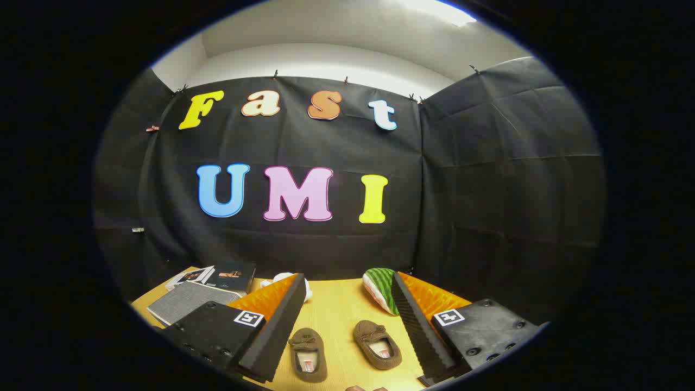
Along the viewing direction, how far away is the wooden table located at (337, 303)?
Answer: roughly 58.5 centimeters
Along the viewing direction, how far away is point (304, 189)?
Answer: roughly 93.4 centimeters
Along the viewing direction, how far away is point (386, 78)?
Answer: roughly 117.8 centimeters
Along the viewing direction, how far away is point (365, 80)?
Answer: roughly 111.8 centimeters
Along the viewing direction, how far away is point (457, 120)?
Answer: roughly 88.2 centimeters
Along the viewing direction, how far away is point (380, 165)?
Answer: roughly 109.0 centimeters
